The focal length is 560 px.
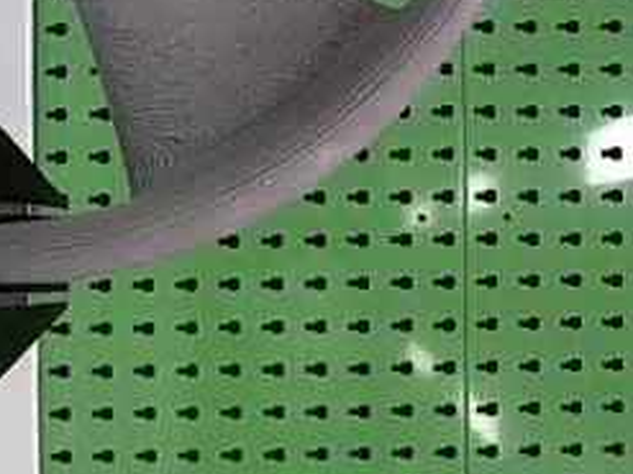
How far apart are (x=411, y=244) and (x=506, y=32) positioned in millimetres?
258

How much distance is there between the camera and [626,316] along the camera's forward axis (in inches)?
25.81

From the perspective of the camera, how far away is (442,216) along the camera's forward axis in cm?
64.9

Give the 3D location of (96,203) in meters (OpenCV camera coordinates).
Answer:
(-0.257, -0.039, 0.633)

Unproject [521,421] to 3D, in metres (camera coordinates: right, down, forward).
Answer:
(0.237, 0.215, 0.646)

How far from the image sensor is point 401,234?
65.2 centimetres

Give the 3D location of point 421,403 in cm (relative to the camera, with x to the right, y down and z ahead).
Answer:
(12.1, 19.3, 64.2)

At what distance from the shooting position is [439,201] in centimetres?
65.3

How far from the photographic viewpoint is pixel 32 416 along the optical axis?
1.983ft

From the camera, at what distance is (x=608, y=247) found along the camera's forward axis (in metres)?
0.657

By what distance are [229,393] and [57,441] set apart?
0.682ft

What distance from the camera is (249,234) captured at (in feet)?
2.092

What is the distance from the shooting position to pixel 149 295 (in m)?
0.629

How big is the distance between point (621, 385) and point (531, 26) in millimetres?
425

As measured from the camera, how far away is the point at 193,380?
2.065 feet

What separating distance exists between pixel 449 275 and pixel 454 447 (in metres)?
0.200

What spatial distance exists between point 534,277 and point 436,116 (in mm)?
220

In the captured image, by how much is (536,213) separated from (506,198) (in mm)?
40
